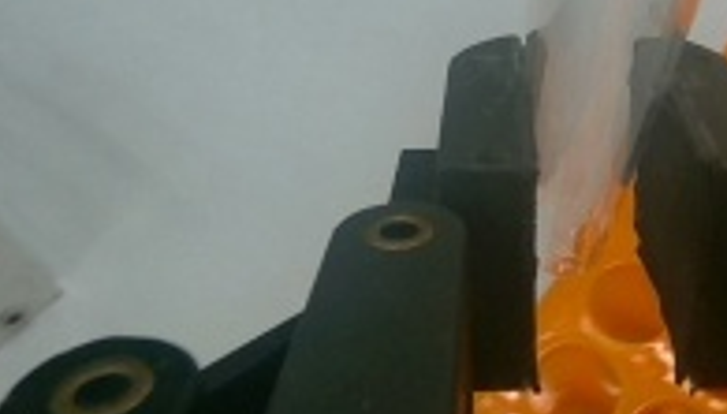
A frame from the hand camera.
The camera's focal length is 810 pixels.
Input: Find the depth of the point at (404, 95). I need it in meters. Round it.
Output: roughly 0.29 m
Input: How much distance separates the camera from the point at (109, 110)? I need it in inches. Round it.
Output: roughly 13 in
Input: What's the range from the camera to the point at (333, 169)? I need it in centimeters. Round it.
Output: roughly 28 cm
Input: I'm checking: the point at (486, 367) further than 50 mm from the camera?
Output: yes
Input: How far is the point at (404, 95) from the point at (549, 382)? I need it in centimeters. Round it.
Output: roughly 15 cm
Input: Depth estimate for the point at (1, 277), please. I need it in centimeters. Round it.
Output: roughly 26 cm
